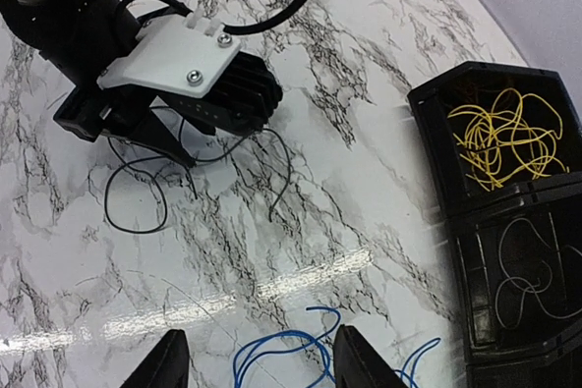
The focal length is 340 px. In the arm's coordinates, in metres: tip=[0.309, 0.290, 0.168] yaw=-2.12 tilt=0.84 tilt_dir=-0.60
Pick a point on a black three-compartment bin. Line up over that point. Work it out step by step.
Black three-compartment bin: at (515, 235)
Spot straight below the gripper: (250, 322)
Gap right in the picture ≈ 0.260 m
Gap up in the picture ≈ 0.054 m
Picture right, in the arm's axes = (cos(yaw), sin(yaw)) = (cos(-2.12), sin(-2.12)) = (-0.522, -0.853)
Picture up, in the arm's axes = (-sin(yaw), cos(yaw)) = (0.853, -0.522)
Move = gap right × picture right + gap up × picture up = 0.260 × (-0.522, -0.853) + 0.054 × (0.853, -0.522) = (-0.090, -0.250) m
Target = tip + move = (0.309, 0.290) + (-0.090, -0.250) = (0.219, 0.040) m
Length of the move = √((-0.090)² + (-0.250)²) = 0.266 m
Lined up before the move (within 0.02 m)? 0.266 ≥ 0.02, so no
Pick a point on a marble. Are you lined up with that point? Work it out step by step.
Marble: at (78, 295)
Spot straight below the gripper: (250, 322)
Gap right in the picture ≈ -0.141 m
Gap up in the picture ≈ 0.012 m
Picture right, in the arm's axes = (cos(yaw), sin(yaw)) = (cos(-2.12), sin(-2.12)) = (-0.522, -0.853)
Picture up, in the arm's axes = (-sin(yaw), cos(yaw)) = (0.853, -0.522)
Move = gap right × picture right + gap up × picture up = -0.141 × (-0.522, -0.853) + 0.012 × (0.853, -0.522) = (0.084, 0.114) m
Target = tip + move = (0.309, 0.290) + (0.084, 0.114) = (0.393, 0.404) m
Length of the move = √(0.084² + 0.114²) = 0.142 m
Lined up (within 0.02 m)? 0.142 ≥ 0.02, so no
